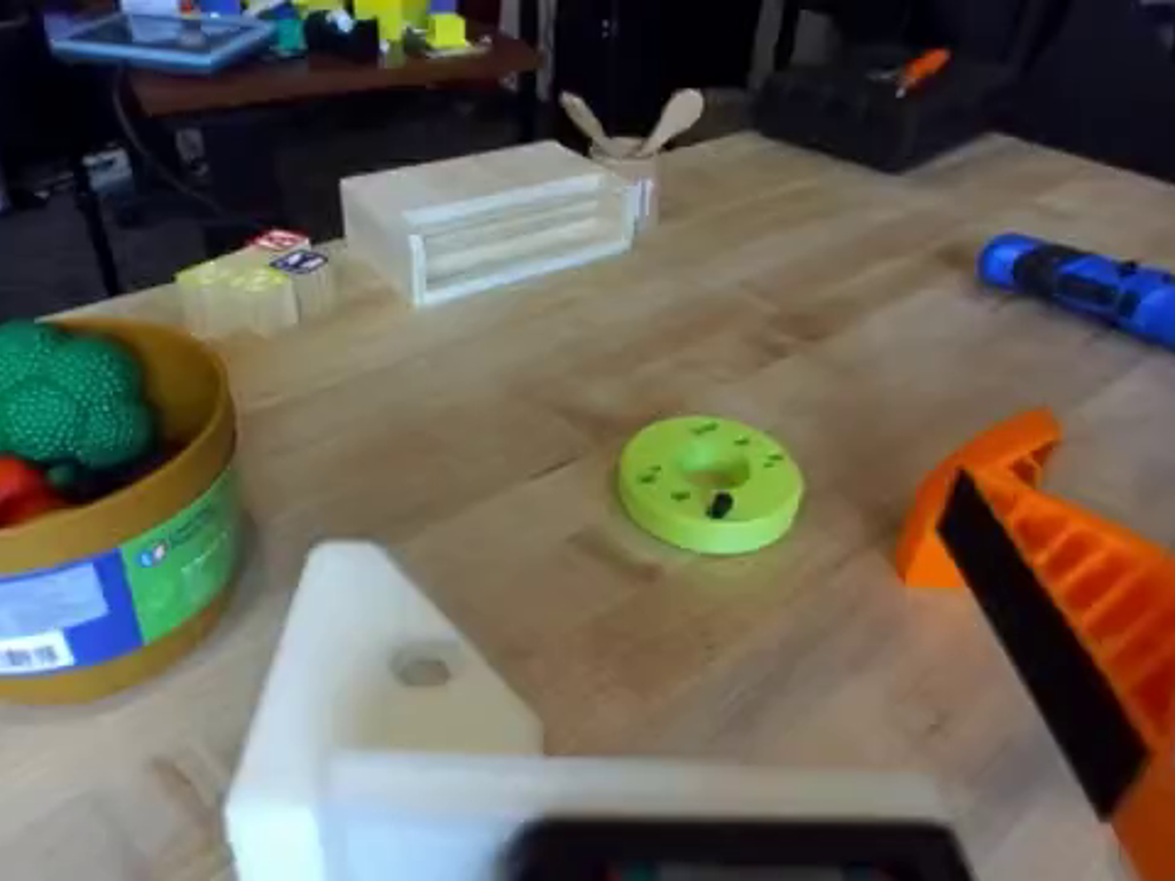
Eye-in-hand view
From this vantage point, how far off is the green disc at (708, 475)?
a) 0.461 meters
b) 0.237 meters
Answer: a) 0.461 meters
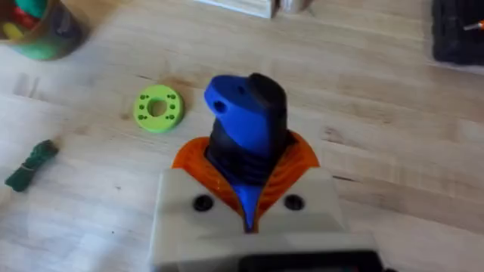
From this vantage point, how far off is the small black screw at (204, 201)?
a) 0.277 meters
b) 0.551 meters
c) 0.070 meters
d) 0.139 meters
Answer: d) 0.139 meters
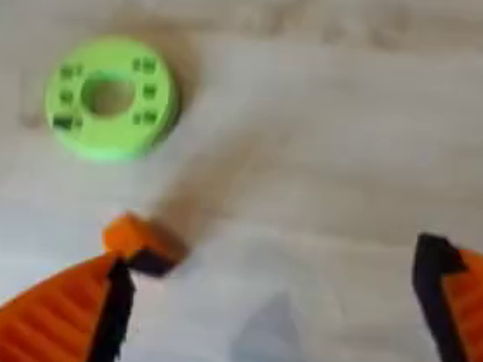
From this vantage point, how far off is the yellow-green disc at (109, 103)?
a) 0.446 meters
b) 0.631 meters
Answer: a) 0.446 meters
